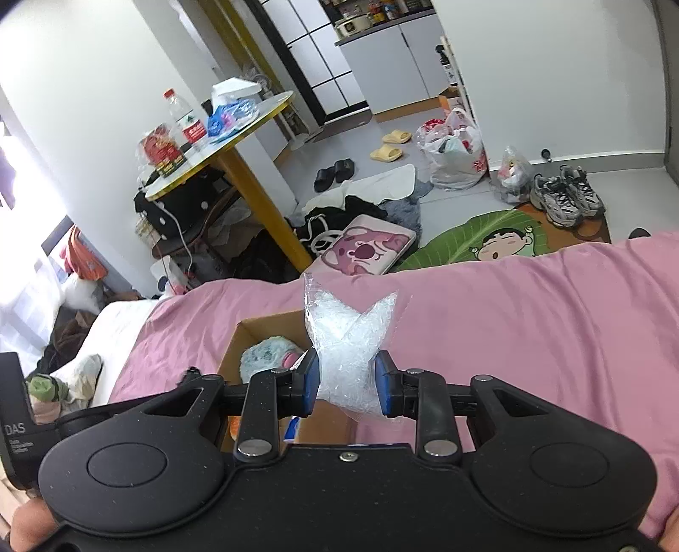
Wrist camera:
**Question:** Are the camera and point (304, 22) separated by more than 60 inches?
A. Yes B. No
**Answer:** A.

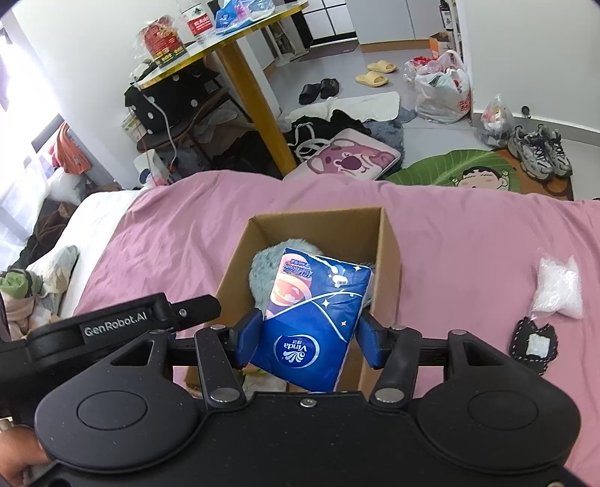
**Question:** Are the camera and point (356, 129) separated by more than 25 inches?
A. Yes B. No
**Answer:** A.

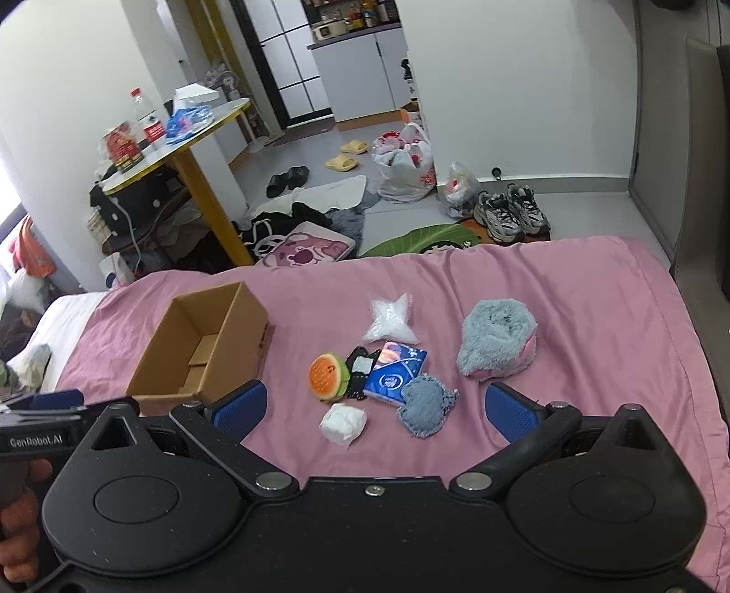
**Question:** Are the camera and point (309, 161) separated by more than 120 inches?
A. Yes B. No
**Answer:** B.

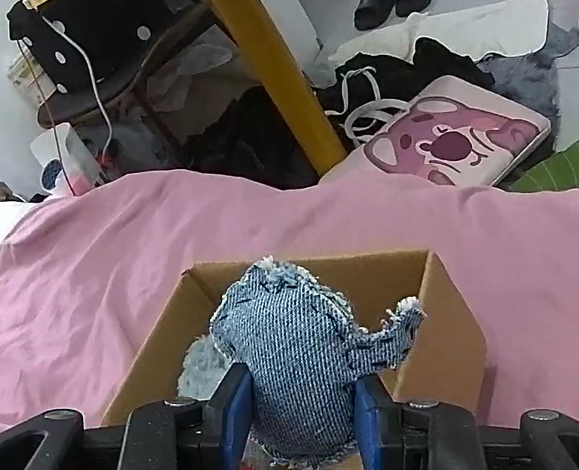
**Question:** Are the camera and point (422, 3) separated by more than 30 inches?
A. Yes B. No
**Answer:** A.

